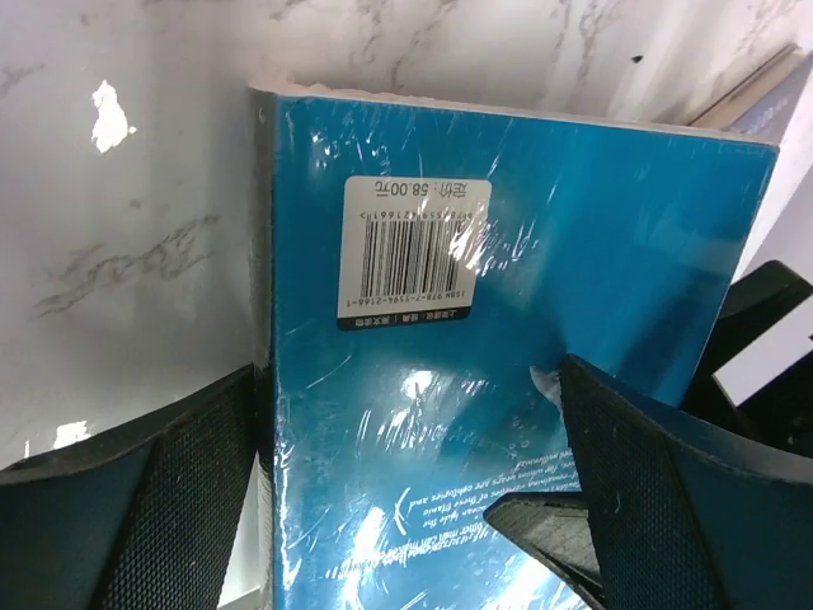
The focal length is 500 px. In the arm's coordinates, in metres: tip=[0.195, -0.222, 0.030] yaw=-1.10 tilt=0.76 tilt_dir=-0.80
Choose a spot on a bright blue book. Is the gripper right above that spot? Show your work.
Bright blue book: pixel (447, 247)
Where the gripper would land: (408, 369)
Offset right in the picture: about 0.002 m
Offset up in the picture: about 0.048 m
Picture right, in the arm's axes = (cos(yaw), sin(yaw)) = (cos(-1.10), sin(-1.10)) = (0.454, -0.891)
Picture up, in the arm's axes = (-sin(yaw), cos(yaw)) = (0.891, 0.454)
Move = offset right * picture right + offset up * picture up = 0.002 * (0.454, -0.891) + 0.048 * (0.891, 0.454) = (0.044, 0.020) m
Goal = tip + move = (0.195, -0.222) + (0.044, 0.020) = (0.239, -0.202) m
Length of the move = sqrt(0.044^2 + 0.020^2) = 0.048 m
Lined up (within 0.02 m)? 0.048 >= 0.02, so no
